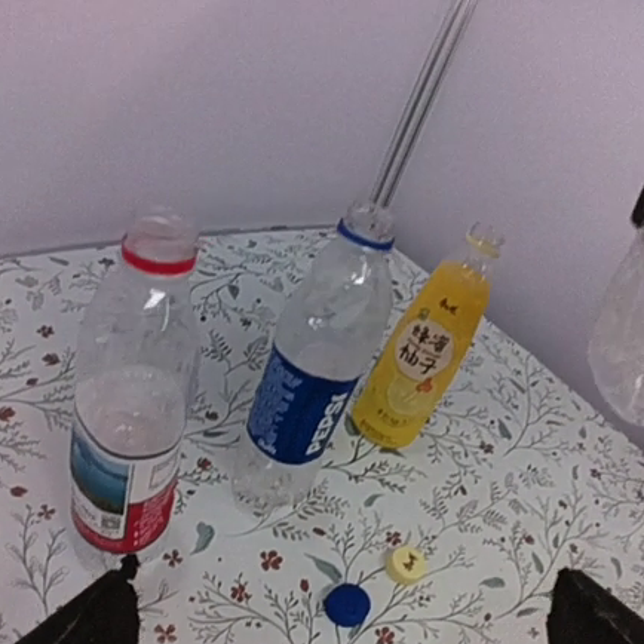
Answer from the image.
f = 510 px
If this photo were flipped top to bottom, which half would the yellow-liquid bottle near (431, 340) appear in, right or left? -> right
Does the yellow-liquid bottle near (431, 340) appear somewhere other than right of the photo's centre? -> no
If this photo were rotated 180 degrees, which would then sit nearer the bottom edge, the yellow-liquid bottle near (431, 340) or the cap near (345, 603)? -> the yellow-liquid bottle
